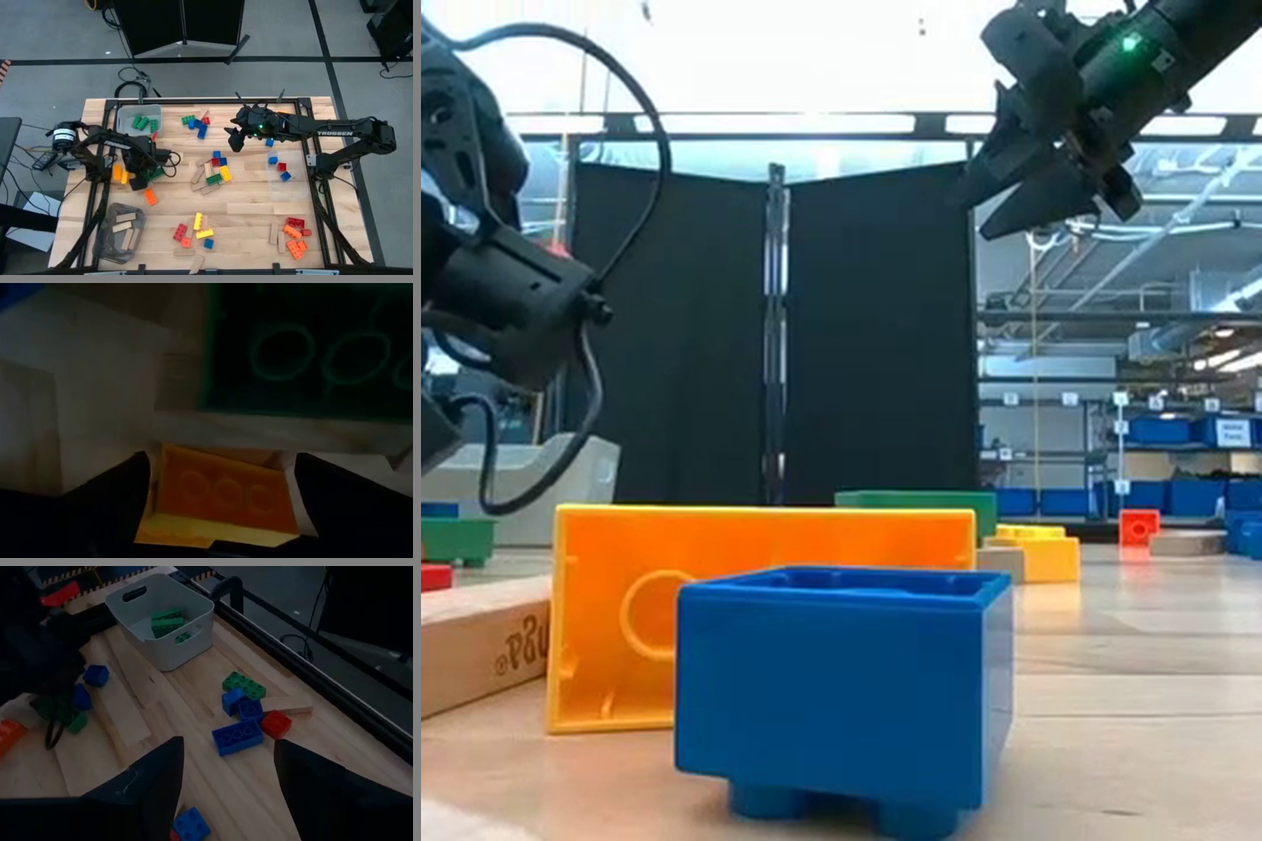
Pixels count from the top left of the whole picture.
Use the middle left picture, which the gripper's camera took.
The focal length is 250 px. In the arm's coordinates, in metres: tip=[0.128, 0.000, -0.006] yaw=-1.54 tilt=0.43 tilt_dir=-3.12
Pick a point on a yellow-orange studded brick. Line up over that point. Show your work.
Yellow-orange studded brick: pixel (221, 500)
Where the gripper would land: (227, 466)
Error right in the image ~ -0.003 m
Error up in the image ~ -0.001 m
Image right, in the arm's axes = (cos(yaw), sin(yaw)) = (cos(-1.54), sin(-1.54)) = (0.031, -1.000)
Image up, in the arm's axes = (-sin(yaw), cos(yaw)) = (1.000, 0.031)
Move = error right * image right + error up * image up = -0.003 * (0.031, -1.000) + (-0.001) * (1.000, 0.031) = (-0.001, 0.003) m
New position = tip + move = (0.128, 0.000) + (-0.001, 0.003) = (0.127, 0.003) m
Distance to move = sqrt((-0.001)**2 + 0.003**2) = 0.003 m
Lined up before the move (within 0.02 m)? 0.003 < 0.02, so yes
